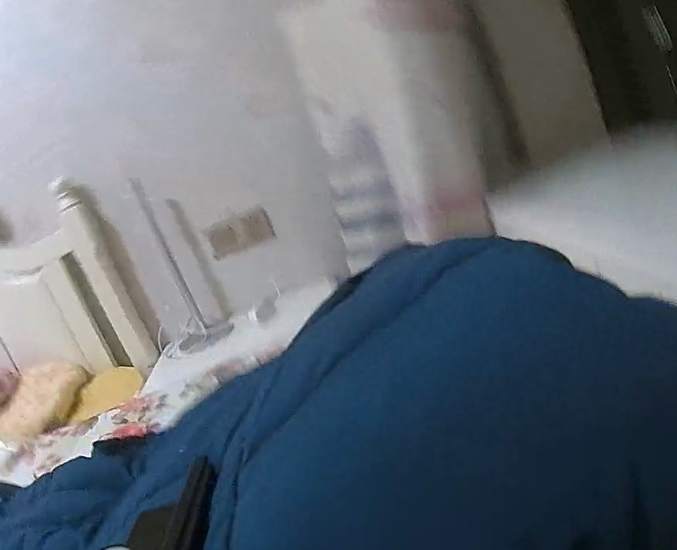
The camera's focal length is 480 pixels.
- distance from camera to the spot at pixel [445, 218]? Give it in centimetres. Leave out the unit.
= 58.6
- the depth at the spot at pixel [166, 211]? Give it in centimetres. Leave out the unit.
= 122.1
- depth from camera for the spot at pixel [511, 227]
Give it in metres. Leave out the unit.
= 0.558
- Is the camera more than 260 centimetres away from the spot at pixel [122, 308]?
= no
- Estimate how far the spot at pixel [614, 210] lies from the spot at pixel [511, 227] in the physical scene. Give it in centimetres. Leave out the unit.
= 16.1
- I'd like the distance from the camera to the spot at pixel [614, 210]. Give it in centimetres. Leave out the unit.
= 40.9
